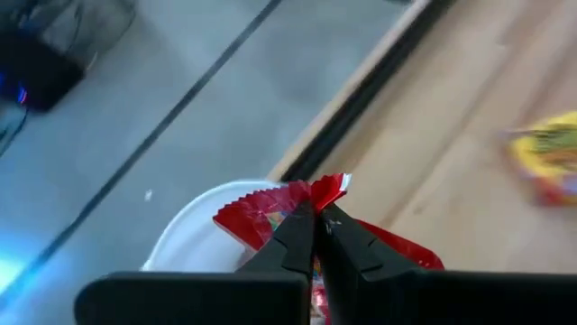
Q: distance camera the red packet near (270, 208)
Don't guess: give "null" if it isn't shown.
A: About 11 cm.
